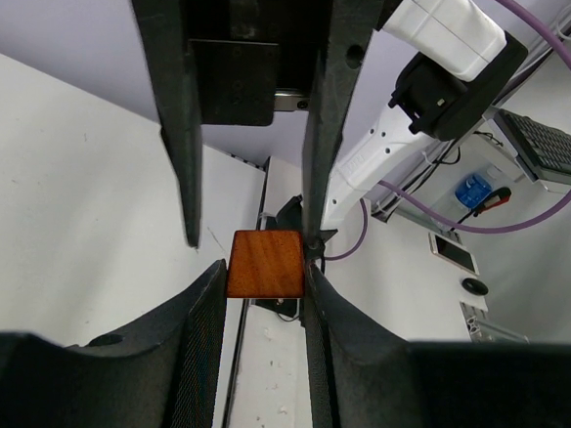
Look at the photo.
Camera-to-point at column 252, row 95 range (centimeters)? Roughly is fine. Leave out the unit. 19
40 cm — is the point at column 19, row 3 closer than that to the camera? no
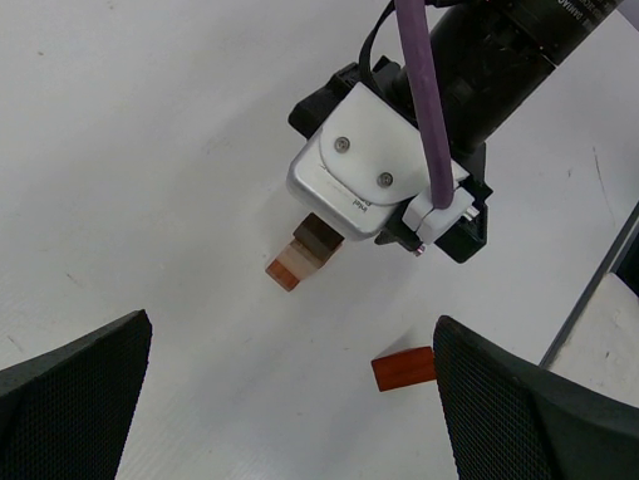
Camera-to-point at column 146, row 63 range (centimeters)? Roughly is fine. Leave out the unit. 47
40 cm — is the point at column 600, row 158 closer than that to the camera? no
